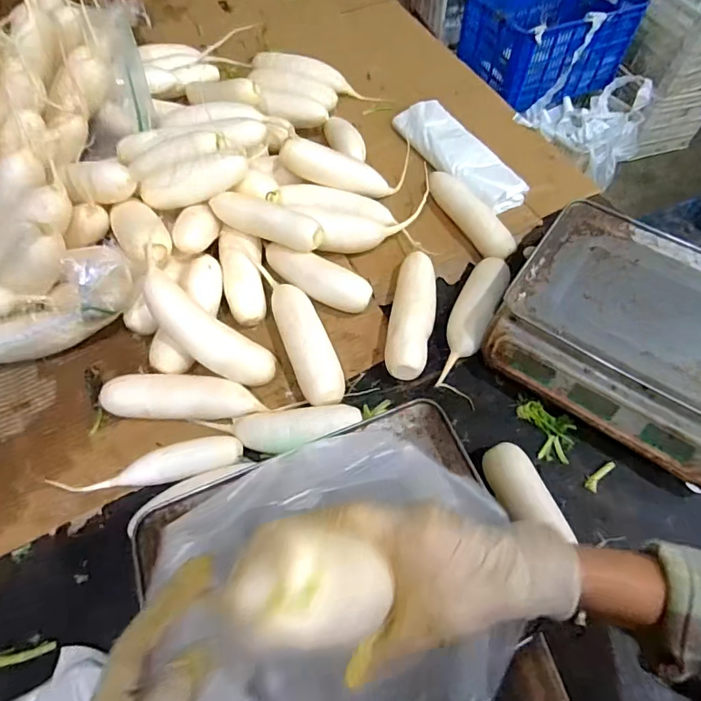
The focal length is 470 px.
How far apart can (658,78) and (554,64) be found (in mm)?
447

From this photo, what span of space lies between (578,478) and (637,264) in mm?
289

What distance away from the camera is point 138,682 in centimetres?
27.9

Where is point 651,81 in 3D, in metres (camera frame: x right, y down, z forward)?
(1.089, -0.973, 1.558)

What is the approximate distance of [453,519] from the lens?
1.004 ft

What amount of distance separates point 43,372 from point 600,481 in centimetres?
74.1

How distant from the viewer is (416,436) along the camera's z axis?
0.512 metres

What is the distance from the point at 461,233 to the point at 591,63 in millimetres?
1354

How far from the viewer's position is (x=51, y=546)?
0.557 meters

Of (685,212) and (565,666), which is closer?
(565,666)

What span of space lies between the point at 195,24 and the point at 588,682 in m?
1.305

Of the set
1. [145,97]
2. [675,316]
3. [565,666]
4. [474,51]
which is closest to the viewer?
[565,666]

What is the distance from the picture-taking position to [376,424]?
517mm

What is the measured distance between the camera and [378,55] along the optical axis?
3.175 feet

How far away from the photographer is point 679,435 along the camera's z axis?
51.5cm

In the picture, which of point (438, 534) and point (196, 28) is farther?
point (196, 28)

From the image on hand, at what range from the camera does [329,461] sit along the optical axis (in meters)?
0.368

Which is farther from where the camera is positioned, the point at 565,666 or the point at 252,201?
the point at 252,201

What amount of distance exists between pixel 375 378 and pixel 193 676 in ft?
1.385

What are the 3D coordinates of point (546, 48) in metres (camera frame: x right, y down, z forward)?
(0.648, -0.994, 1.435)

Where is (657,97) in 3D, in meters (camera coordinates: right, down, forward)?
(1.141, -0.939, 1.603)

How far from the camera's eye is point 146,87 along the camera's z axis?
0.787 metres

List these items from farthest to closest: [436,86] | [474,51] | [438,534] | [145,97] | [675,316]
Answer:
[474,51]
[436,86]
[145,97]
[675,316]
[438,534]
